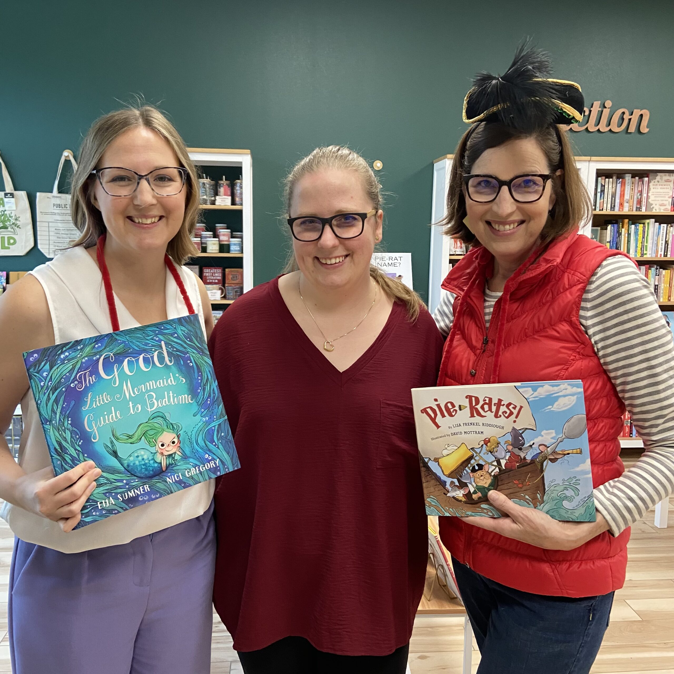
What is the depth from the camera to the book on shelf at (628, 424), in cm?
444.9
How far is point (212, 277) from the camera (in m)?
4.35
